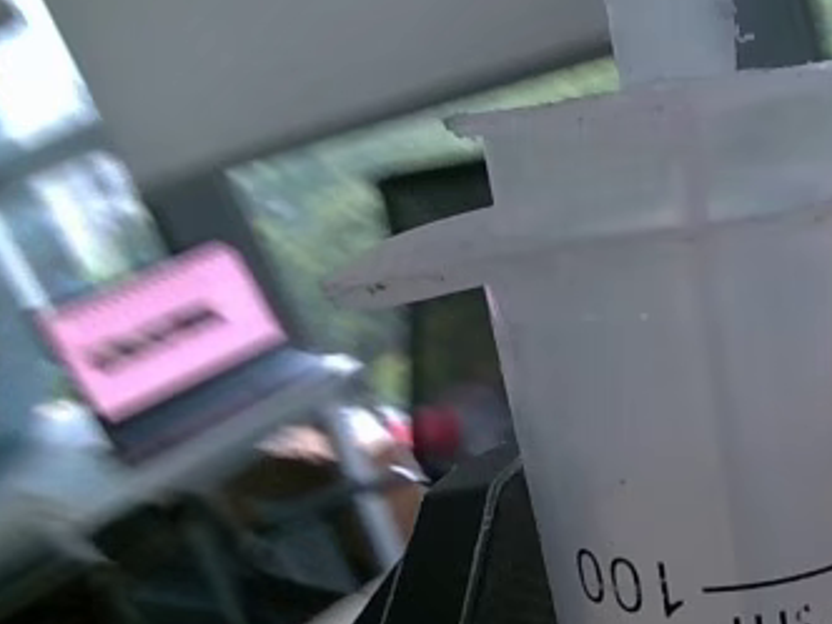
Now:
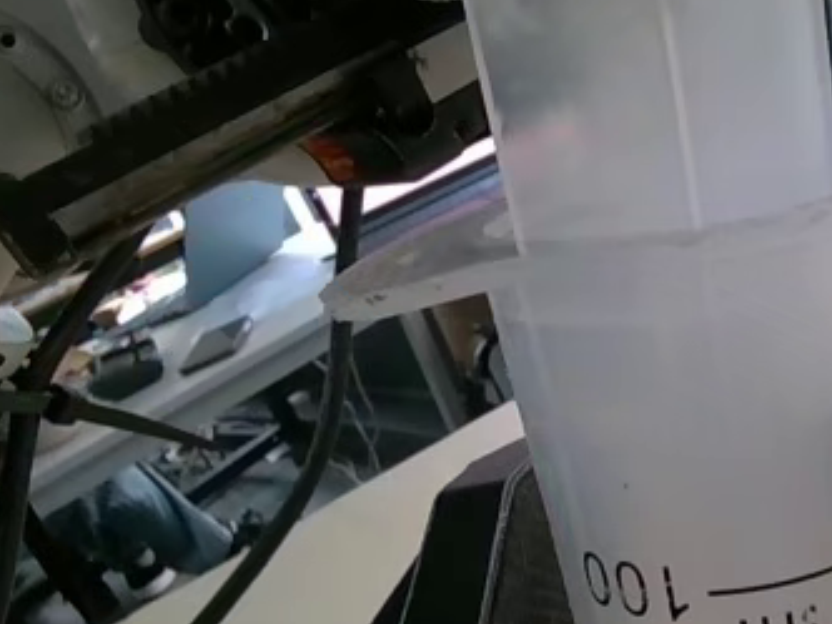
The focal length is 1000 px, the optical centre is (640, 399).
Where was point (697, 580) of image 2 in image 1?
moved
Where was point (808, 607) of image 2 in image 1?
moved
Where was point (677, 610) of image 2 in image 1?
moved
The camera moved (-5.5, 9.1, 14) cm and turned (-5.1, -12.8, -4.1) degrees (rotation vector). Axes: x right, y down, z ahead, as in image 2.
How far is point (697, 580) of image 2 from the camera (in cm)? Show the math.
In image 1: it moved, so can't triangulate
Depth ~ 7.7 cm
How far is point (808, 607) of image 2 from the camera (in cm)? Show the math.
In image 1: it moved, so can't triangulate
Depth ~ 7.7 cm
